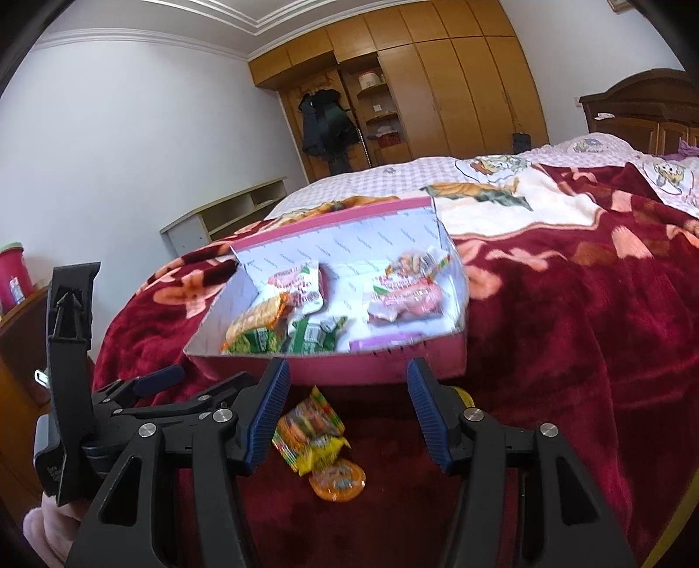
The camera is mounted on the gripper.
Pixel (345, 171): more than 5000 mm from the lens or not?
no
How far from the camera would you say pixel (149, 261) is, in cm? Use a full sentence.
Pixel (149, 261) has a depth from the camera of 130 cm.
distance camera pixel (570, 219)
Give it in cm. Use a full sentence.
Looking through the camera, pixel (570, 219) is about 34 cm away.
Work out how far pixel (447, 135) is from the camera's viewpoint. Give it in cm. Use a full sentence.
Pixel (447, 135) lies at roughly 228 cm from the camera.
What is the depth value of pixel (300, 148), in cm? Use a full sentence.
The range from the camera to pixel (300, 148) is 321 cm.
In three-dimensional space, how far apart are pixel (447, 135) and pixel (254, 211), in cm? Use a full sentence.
Pixel (254, 211) lies at a distance from pixel (447, 135) of about 203 cm.
